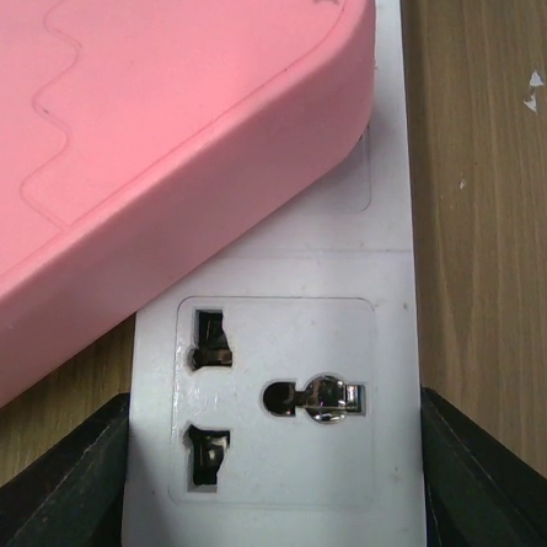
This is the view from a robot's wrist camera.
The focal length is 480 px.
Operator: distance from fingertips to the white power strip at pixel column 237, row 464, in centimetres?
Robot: 1.9 centimetres
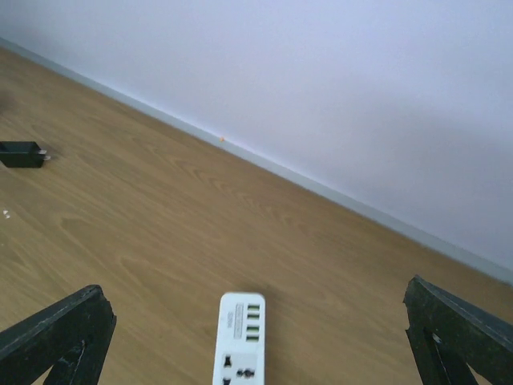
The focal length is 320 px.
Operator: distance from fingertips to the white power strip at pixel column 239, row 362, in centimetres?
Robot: 24.5 centimetres
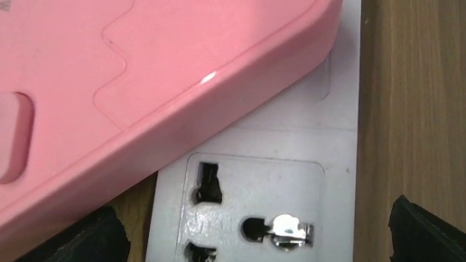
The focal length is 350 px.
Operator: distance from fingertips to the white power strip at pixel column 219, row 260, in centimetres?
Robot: 1.3 centimetres
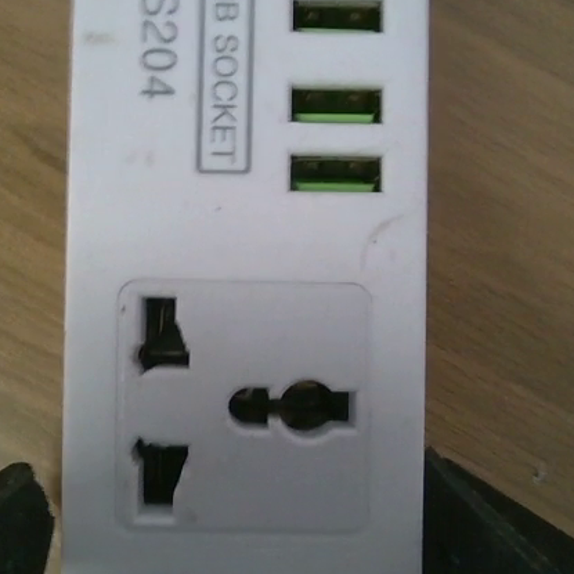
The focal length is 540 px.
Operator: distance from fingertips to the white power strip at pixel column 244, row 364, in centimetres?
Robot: 3.4 centimetres
